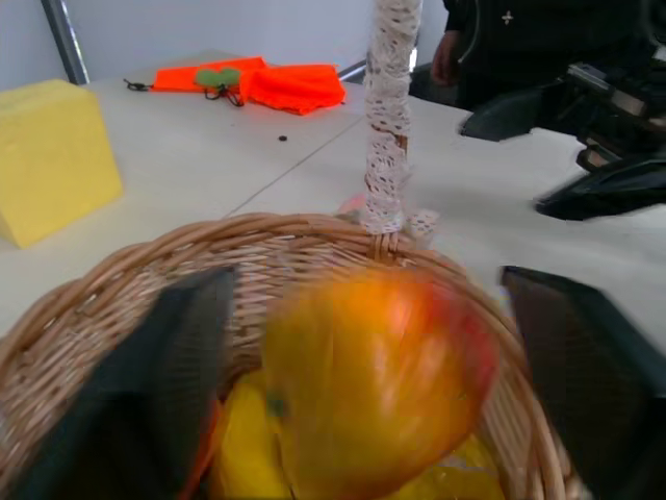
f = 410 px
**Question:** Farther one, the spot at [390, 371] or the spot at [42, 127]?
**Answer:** Out of the spot at [390, 371] and the spot at [42, 127], the one further from the camera is the spot at [42, 127].

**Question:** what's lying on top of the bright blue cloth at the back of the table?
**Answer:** the cloth at the back is actually bright orange, and there's something green on it.

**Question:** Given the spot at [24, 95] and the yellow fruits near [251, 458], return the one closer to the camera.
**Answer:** Comparing the spot at [24, 95] with the yellow fruits near [251, 458], the nearer to the camera is the yellow fruits near [251, 458].

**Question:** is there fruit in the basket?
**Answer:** yes, there is

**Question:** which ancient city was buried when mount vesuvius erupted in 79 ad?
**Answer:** pompeii

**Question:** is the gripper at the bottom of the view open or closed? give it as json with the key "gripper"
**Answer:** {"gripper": "open"}

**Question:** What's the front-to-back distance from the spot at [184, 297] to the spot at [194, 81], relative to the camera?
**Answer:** The spot at [194, 81] is more remote from the camera than the spot at [184, 297] by 21 in.

